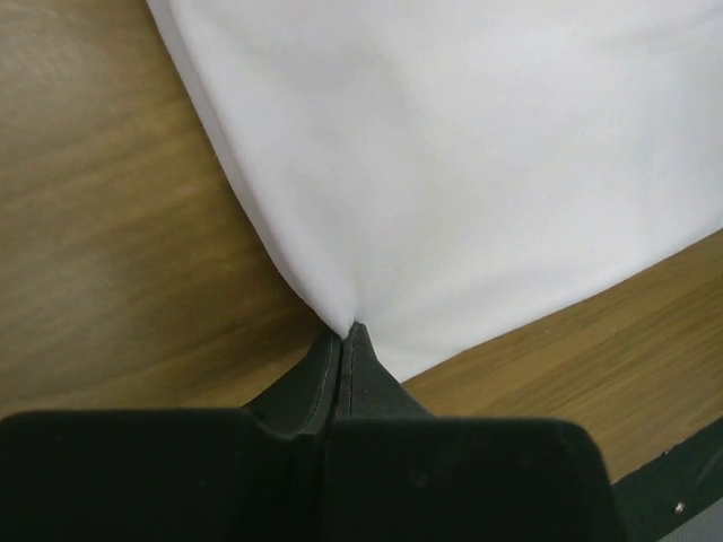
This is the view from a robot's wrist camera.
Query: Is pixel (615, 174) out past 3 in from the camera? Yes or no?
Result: yes
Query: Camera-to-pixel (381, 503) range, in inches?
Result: From the viewpoint of this photo, pixel (381, 503) is 1.2 in away.
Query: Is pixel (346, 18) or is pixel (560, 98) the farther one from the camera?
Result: Of pixel (346, 18) and pixel (560, 98), the one sitting further away is pixel (560, 98).
